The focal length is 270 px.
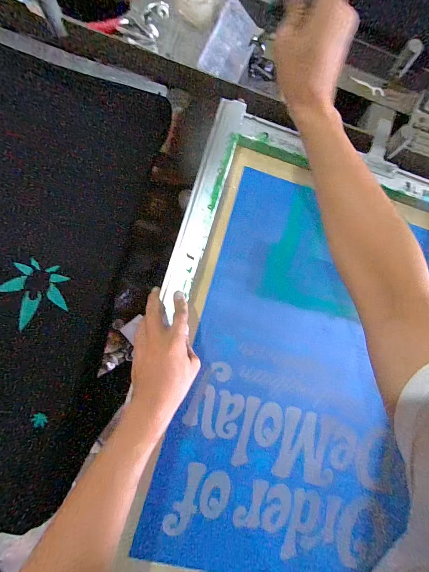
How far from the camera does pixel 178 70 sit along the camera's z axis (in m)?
0.446

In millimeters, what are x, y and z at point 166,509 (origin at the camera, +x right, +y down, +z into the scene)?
(-66, 319, 385)

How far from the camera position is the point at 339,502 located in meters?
0.391

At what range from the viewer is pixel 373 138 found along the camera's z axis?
42.5 centimetres

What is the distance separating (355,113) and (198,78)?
1.015 ft

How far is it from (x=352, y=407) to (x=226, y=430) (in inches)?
8.02

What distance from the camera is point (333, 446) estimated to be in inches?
15.78

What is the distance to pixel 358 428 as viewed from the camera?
400mm

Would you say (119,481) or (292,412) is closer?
(119,481)

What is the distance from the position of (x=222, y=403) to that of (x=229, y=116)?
443 mm

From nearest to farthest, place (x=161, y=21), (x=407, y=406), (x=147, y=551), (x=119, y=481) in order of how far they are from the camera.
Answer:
1. (x=407, y=406)
2. (x=119, y=481)
3. (x=147, y=551)
4. (x=161, y=21)

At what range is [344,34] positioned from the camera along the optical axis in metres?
0.253

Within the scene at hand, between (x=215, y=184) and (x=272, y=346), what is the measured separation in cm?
26.4

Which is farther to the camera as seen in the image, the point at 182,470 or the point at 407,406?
the point at 182,470

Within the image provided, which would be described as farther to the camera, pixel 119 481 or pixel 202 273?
pixel 202 273

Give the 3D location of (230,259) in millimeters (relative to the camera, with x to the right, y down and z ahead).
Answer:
(28, -41, 426)

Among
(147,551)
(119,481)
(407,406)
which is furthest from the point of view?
(147,551)

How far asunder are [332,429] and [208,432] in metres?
0.195

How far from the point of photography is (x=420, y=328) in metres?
0.236

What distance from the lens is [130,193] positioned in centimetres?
52.0

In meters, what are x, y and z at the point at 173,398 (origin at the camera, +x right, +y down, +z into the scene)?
(-0.048, 0.139, 0.335)

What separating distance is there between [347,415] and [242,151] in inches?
18.09

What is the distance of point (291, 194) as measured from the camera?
1.412 feet
